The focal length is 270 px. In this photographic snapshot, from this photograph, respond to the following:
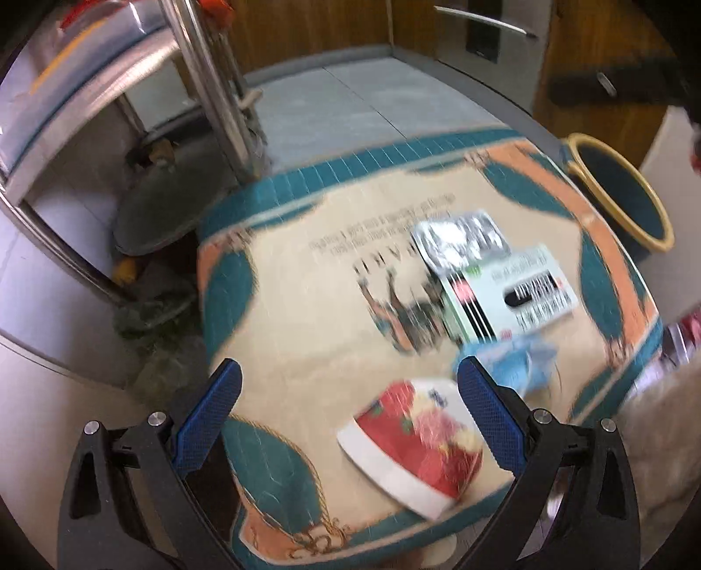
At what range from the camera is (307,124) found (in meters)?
0.809

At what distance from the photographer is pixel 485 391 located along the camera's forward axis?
0.081 metres

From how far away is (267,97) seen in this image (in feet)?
3.312

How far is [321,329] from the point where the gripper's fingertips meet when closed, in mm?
92

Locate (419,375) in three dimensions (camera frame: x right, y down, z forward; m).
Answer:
(0.055, 0.066, 0.193)

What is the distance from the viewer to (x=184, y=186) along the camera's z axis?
14.05 inches

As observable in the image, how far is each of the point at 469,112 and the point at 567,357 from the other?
0.983 meters

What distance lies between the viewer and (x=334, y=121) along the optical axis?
797 mm

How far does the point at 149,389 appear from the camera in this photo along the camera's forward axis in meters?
0.332

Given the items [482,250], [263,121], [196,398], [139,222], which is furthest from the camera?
[263,121]

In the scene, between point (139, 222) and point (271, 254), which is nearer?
point (271, 254)

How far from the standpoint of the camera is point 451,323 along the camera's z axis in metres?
0.199

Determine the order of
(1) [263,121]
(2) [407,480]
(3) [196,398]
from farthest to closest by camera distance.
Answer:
(1) [263,121] → (2) [407,480] → (3) [196,398]

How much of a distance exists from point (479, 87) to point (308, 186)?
989mm

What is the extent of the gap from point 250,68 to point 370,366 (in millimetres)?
1598

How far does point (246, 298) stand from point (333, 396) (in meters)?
0.120

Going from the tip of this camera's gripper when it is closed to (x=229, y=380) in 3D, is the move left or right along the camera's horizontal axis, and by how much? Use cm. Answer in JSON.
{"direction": "left", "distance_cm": 4.6}

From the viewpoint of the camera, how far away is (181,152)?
42.1cm

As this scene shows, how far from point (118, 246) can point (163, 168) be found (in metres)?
0.151

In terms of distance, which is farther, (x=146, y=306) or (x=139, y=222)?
(x=146, y=306)

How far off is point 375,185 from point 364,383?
0.214 metres

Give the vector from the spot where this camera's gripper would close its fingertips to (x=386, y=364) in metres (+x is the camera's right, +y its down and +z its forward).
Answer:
(0.030, 0.024, 0.070)

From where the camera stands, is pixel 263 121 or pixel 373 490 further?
pixel 263 121

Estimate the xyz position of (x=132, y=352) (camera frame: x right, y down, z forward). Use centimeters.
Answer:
(-41.8, 12.6, 39.1)

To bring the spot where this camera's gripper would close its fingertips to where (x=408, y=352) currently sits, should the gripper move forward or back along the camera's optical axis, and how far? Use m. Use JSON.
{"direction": "forward", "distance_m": 0.072}

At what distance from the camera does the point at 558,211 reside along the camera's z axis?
25.1cm

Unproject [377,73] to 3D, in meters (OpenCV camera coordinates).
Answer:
(0.153, -1.081, 1.038)
